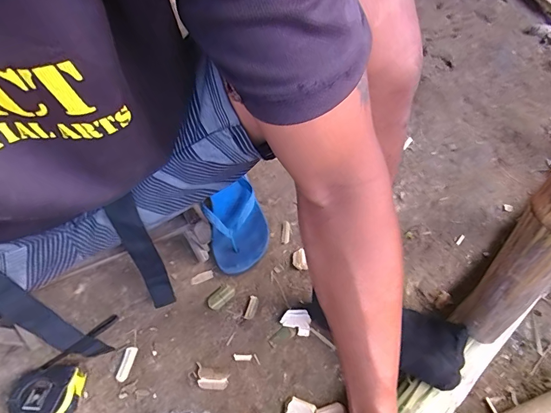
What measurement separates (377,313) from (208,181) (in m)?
0.220

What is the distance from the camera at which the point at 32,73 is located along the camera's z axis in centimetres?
18.8

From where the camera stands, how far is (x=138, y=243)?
45.7 centimetres

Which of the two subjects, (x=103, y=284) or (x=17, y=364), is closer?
(x=17, y=364)

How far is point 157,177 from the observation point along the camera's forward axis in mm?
391

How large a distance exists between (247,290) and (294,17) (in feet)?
1.658

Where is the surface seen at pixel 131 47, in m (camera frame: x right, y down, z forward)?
(-0.082, -0.091, 0.220)

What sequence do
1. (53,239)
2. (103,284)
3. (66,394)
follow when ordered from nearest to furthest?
(53,239) < (66,394) < (103,284)

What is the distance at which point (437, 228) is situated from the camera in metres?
0.646

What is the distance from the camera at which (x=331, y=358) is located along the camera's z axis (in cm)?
54.1

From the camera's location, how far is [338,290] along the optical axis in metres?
0.293

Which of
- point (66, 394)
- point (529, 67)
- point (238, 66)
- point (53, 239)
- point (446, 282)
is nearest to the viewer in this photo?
point (238, 66)

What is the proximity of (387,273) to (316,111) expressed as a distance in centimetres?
14.1

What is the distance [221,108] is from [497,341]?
459 mm

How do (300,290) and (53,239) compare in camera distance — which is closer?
(53,239)

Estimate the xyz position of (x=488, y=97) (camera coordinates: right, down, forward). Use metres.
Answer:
(0.516, -0.263, 0.857)

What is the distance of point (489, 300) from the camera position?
405 mm

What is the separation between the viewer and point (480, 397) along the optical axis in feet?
1.668

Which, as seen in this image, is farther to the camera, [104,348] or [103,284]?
[103,284]

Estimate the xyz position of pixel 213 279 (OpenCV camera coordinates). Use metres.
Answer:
(-0.105, 0.127, 0.644)

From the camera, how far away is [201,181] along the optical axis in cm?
39.7

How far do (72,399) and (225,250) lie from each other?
0.967 feet

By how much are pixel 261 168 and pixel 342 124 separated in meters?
0.529
